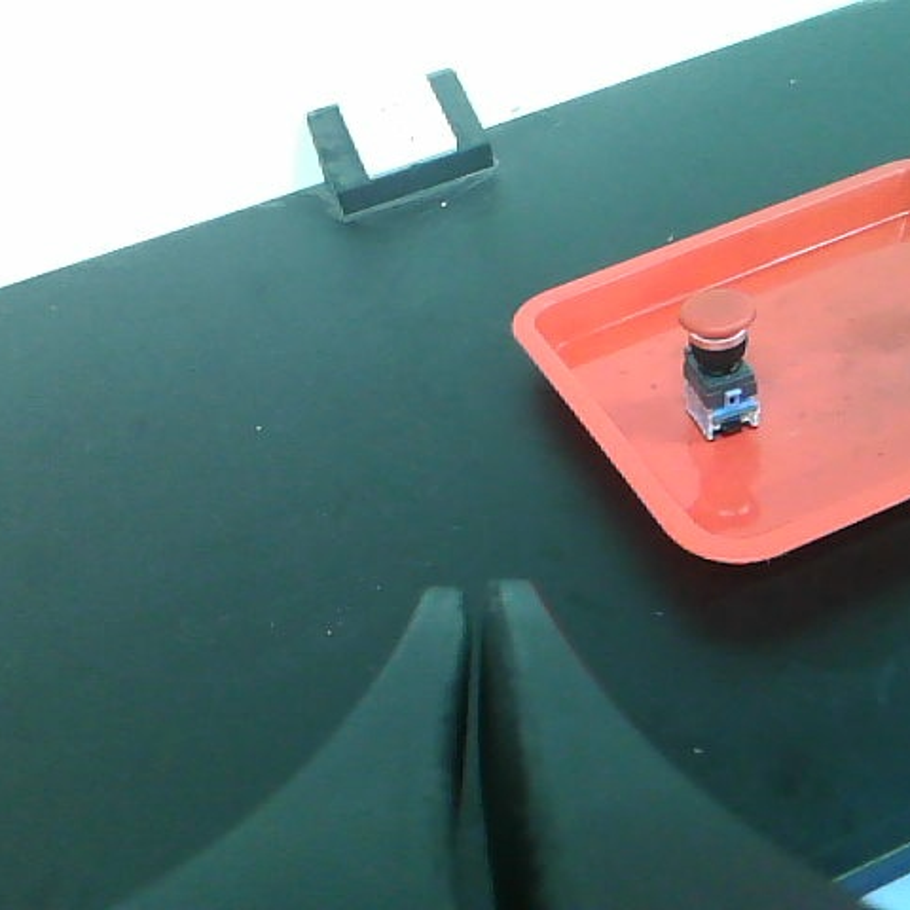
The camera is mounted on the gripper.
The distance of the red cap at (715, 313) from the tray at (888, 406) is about 0.115 metres.
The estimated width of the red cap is 0.036 metres.
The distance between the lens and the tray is 0.509 metres.
